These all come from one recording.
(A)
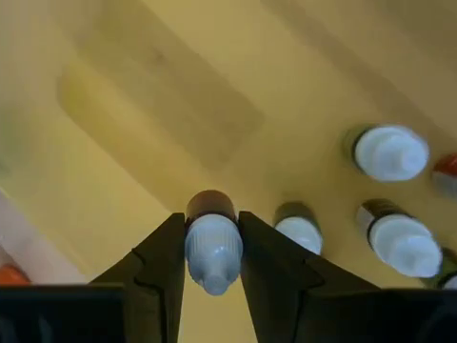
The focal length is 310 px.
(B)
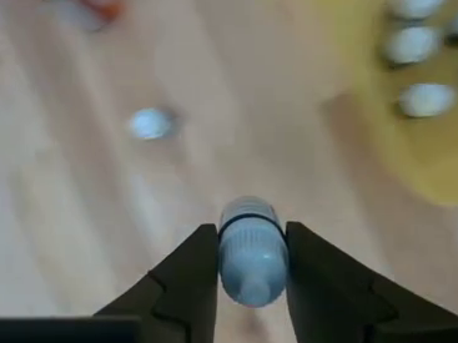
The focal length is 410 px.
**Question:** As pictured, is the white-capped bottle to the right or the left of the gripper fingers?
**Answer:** Left

